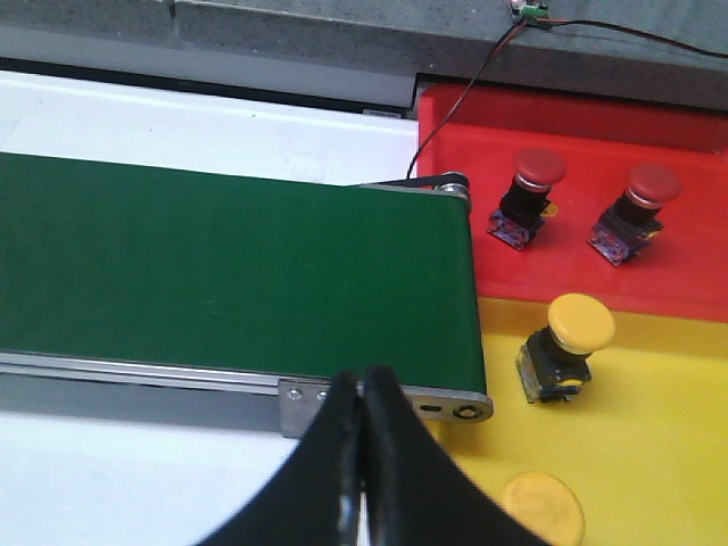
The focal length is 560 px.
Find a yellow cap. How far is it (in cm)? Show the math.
Position in the image: (580, 321)
Edge pixels: (548, 323), (613, 323)
Apparent size = 613 − 548 = 65 px
Physical size ≈ 3.6 cm
Distance = focal length × physical size / apparent size = 560 × 3.6 / 65 = 31.0 cm
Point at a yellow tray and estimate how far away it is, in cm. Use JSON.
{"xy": [638, 446], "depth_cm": 35.1}
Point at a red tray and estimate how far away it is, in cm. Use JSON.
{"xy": [676, 279], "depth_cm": 44.4}
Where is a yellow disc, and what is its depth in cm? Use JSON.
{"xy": [539, 501], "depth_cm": 25.4}
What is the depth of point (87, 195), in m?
0.36
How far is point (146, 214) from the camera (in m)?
0.35
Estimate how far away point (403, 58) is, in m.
0.50
